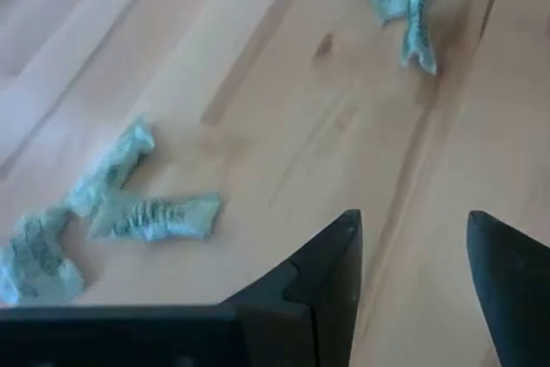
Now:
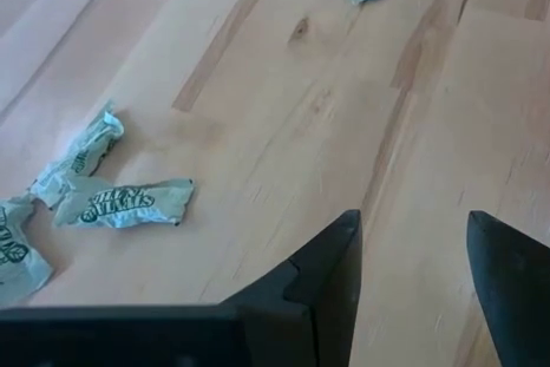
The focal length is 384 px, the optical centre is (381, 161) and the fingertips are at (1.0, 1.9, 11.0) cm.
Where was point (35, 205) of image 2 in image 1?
[69, 218]
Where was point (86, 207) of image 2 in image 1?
[119, 219]
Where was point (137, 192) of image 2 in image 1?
[167, 206]
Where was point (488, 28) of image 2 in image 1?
[508, 48]
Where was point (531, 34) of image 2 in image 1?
out of view
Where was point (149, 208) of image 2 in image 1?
[179, 221]
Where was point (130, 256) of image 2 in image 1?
[160, 268]
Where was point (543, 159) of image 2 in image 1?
out of view
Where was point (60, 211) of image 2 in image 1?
[94, 224]
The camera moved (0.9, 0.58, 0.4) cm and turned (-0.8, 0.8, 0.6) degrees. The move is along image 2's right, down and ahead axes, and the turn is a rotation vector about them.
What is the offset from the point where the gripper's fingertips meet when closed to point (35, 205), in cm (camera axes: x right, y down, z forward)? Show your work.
In image 1: (69, 218)
Lens distortion: small
With the camera's turn undone = (69, 218) rotated by (0.8, -0.8, -0.6) degrees = (61, 216)
Shift in x = 61 - 35 = 26 px
Pixels from centre = 61 - 381 = -320 px
Depth = (focal length * move right - pixels from centre * move ahead) / shift = (384 * 0.9 - (-320) * 0.4) / 26 = (345.6 - (-128)) / 26 = 473.6 / 26 = 18.2 cm
Right of the camera ~ -16.6 cm
Down from the camera ~ 2.1 cm
Offset = (right, down, depth) - fingertips = (-16.6, 2.1, 18.2) - (1.0, 1.9, 11.0) = (-17.6, 0.2, 7.2) cm
Between the fingers? no
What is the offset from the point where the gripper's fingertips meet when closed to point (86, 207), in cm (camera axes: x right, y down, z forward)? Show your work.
In image 1: (119, 219)
Lens distortion: small
With the camera's turn undone = (119, 219) rotated by (0.8, -0.8, -0.6) degrees = (112, 217)
Shift in x = 112 - 86 = 26 px
Pixels from centre = 112 - 381 = -269 px
Depth = (focal length * move right - pixels from centre * move ahead) / shift = (384 * 0.9 - (-269) * 0.4) / 26 = (345.6 - (-107.6)) / 26 = 453.2 / 26 = 17.4 cm
Right of the camera ~ -13.5 cm
Down from the camera ~ 2.1 cm
Offset = (right, down, depth) - fingertips = (-13.5, 2.1, 17.4) - (1.0, 1.9, 11.0) = (-14.5, 0.2, 6.4) cm
Between the fingers? no
